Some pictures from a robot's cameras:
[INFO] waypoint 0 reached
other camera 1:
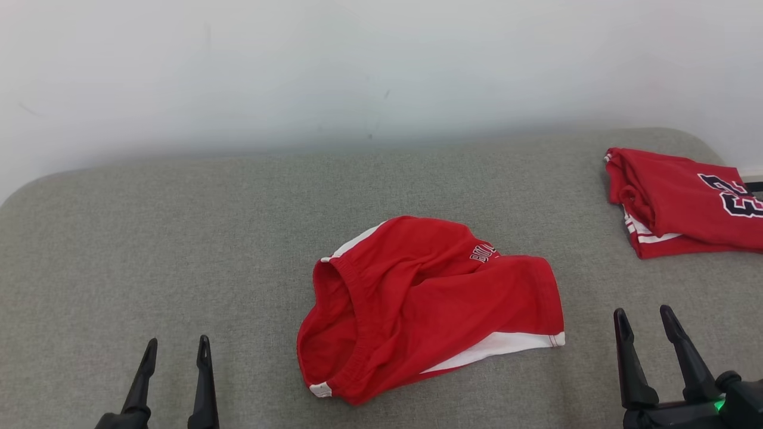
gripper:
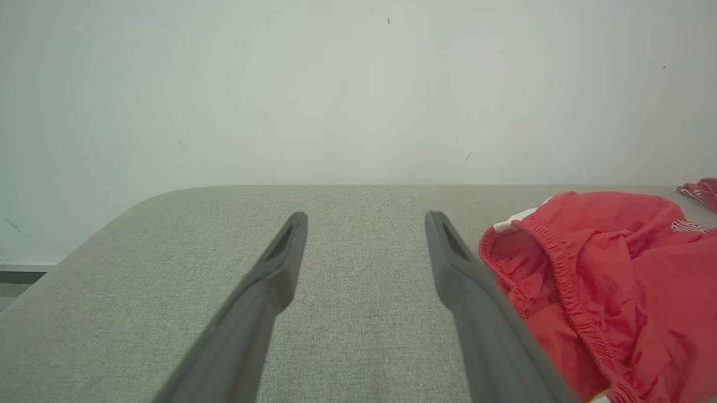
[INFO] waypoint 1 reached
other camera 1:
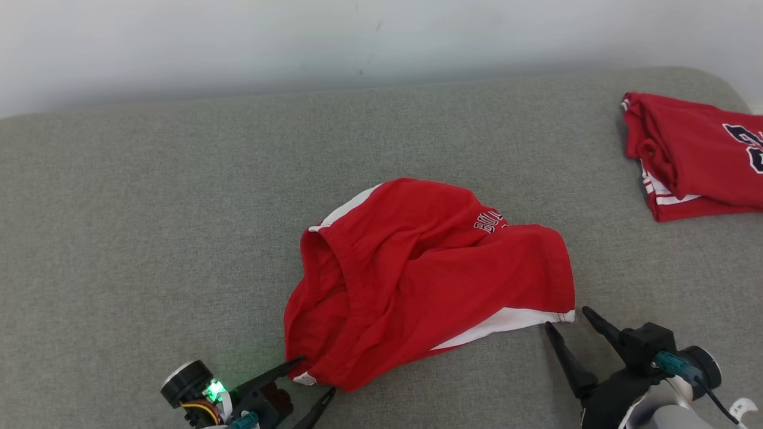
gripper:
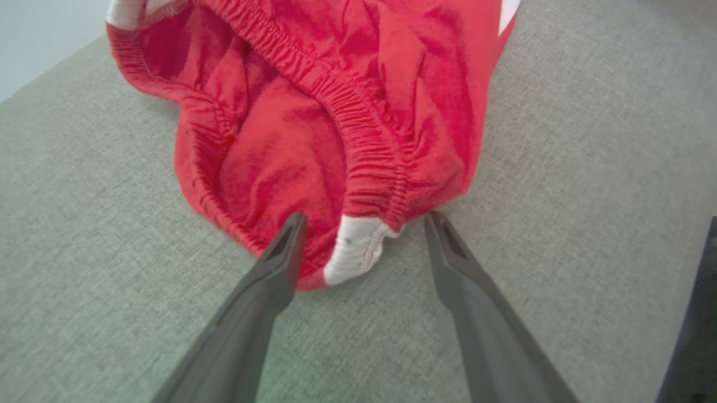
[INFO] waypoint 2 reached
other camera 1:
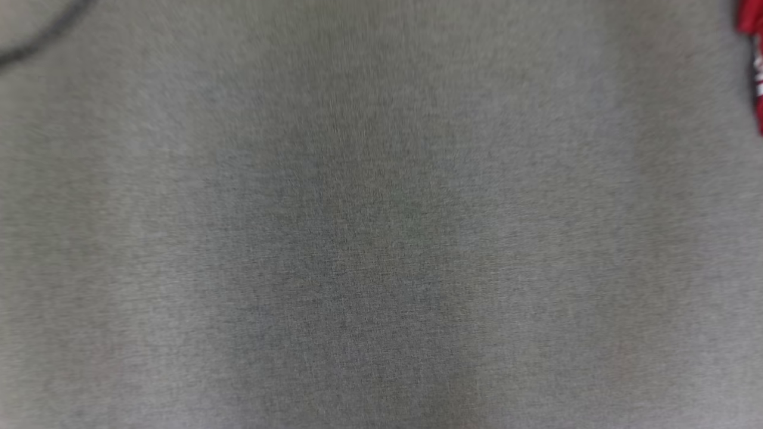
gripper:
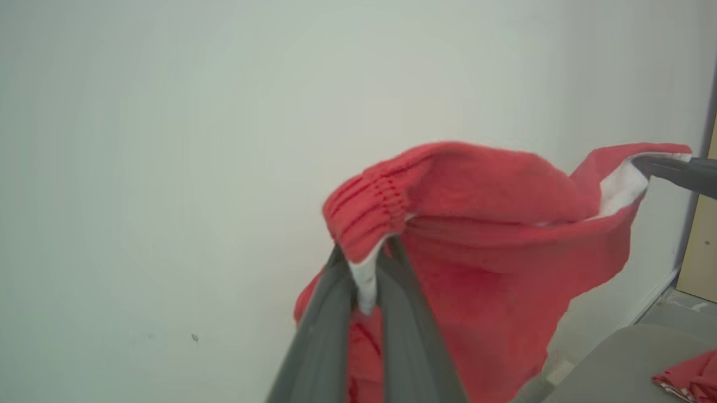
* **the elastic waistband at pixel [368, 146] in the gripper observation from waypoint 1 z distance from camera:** 10.2 centimetres.
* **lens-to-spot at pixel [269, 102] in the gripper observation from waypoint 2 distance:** 26.7 centimetres.
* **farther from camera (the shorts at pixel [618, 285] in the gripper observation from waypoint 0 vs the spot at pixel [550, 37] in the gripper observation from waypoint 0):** The spot at pixel [550, 37] in the gripper observation from waypoint 0.
